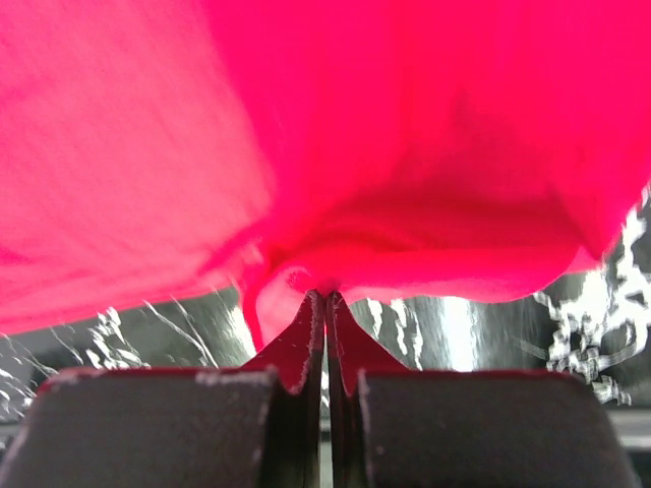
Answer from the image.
1. Checking: how far is the spot at (82, 229) from the spot at (582, 108)? Report lengths in inches. Format: JSON
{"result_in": 10.3}
2. Checking: how far is the spot at (277, 82) from the spot at (581, 357)? Report lengths in inches. Format: JSON
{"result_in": 9.1}
3. Checking: how far is the spot at (47, 188) from the spot at (473, 56)? Report lengths in inches. Format: JSON
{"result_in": 9.0}
4. what depth is the spot at (473, 56) at
Report lengths in inches. Format: JSON
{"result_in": 6.1}
5. Between the spot at (581, 357) and the spot at (582, 108), which is at greater depth? Format: JSON
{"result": "spot at (581, 357)"}
6. What's the distance from my viewpoint to the spot at (82, 229)? Report lengths in inches. Format: JSON
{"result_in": 9.2}
